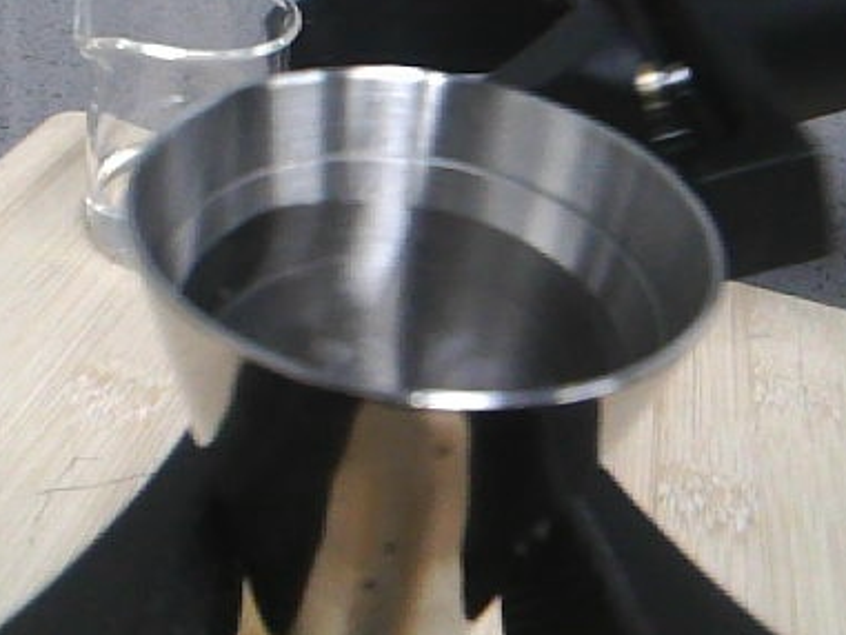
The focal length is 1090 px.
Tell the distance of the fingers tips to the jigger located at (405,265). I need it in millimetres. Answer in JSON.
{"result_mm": 25}
